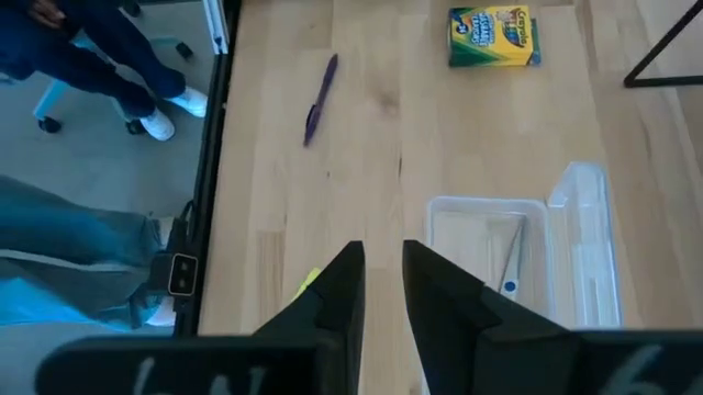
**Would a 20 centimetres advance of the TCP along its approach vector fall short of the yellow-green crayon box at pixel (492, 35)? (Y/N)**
Y.

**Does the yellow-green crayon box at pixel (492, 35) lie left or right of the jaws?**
Right, I think.

